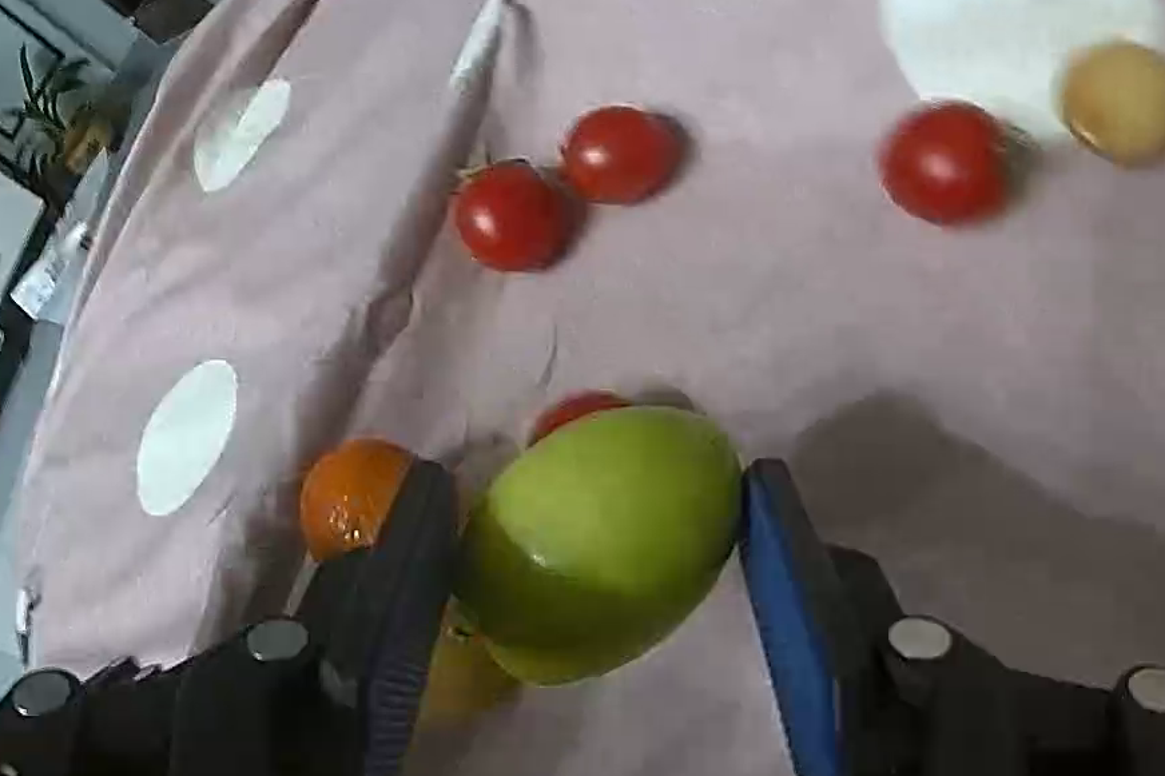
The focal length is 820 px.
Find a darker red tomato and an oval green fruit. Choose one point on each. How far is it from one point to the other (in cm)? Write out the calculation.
Darker red tomato: pixel (617, 150), depth ~ 21.7 cm
Oval green fruit: pixel (603, 536), depth ~ 10.4 cm
Gap across the image ~ 6.8 cm
Depth gap = 21.7 - 10.4 = 11.3 cm
Distance = sqrt(gap across the image**2 + depth gap**2) = sqrt(6.8**2 + 11.3**2) = 13.2 cm
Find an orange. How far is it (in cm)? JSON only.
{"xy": [350, 488], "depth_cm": 15.9}
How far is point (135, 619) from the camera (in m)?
0.250
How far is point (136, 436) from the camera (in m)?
0.319
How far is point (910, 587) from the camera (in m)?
0.139
